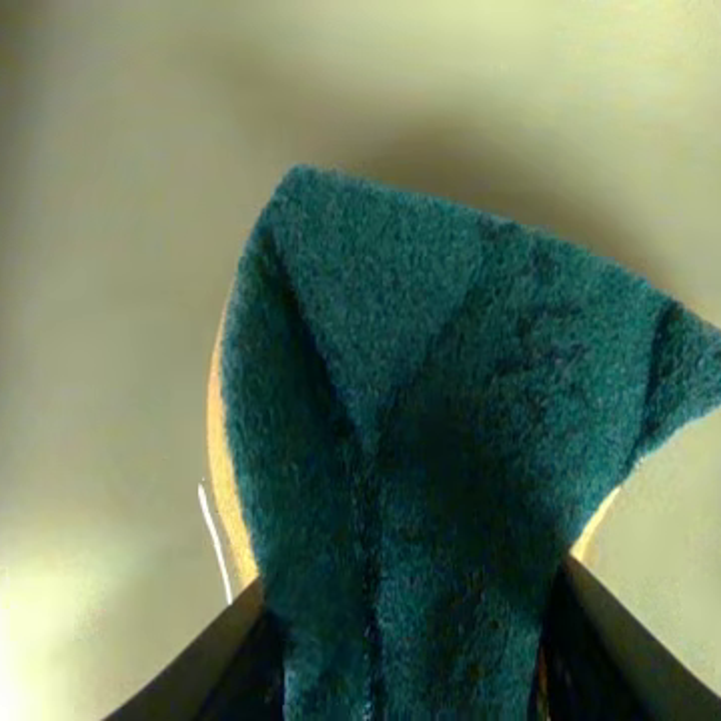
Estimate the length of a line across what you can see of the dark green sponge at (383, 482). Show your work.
Physical size: about 6.4 cm
Edges: (285, 633), (546, 235)
Size in pixels = sqrt((546 - 285)^2 + (633 - 235)^2) = 476 px
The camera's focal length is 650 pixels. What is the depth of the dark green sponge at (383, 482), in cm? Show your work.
Depth = focal length * physical size / size in pixels = 650 * 6.4 / 476 = 8.7 cm
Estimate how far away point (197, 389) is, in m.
0.106
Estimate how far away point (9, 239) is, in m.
0.102
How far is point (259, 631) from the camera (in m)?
0.070
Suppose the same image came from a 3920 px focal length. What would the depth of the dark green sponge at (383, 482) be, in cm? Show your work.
Depth = focal length * physical size / size in pixels = 3920 * 6.4 / 476 = 52.7 cm
